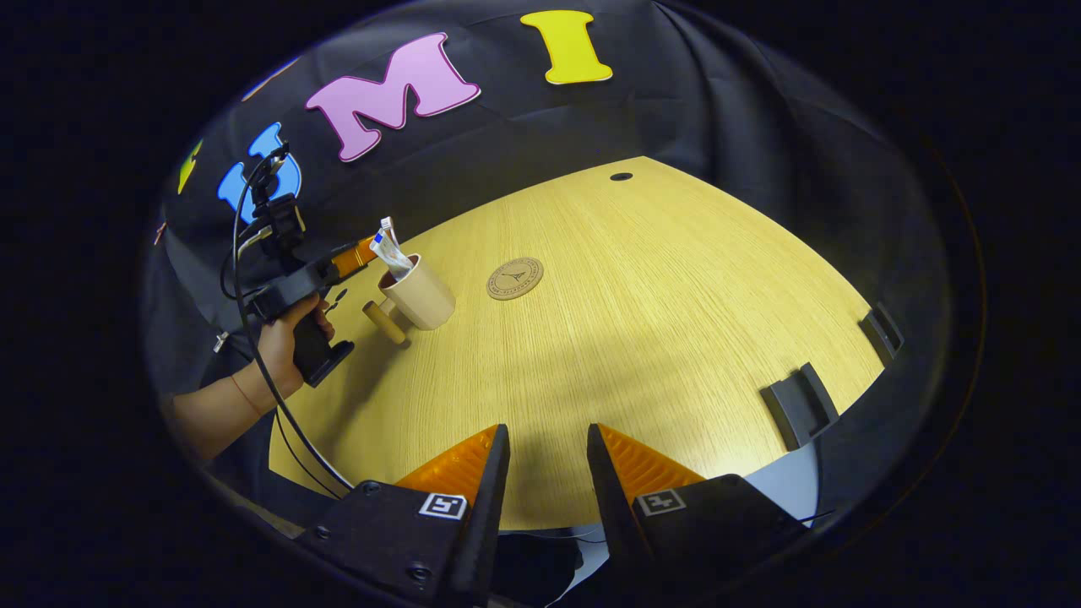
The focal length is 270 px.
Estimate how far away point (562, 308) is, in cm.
32.0
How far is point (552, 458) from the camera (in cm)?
20.1
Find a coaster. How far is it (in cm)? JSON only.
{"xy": [514, 279], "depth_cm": 39.1}
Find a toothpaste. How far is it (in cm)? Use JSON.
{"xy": [390, 250], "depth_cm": 30.8}
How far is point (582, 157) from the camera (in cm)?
58.1
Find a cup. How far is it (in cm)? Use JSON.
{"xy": [420, 292], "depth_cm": 34.3}
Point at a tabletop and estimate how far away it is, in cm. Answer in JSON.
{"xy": [643, 338], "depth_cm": 25.4}
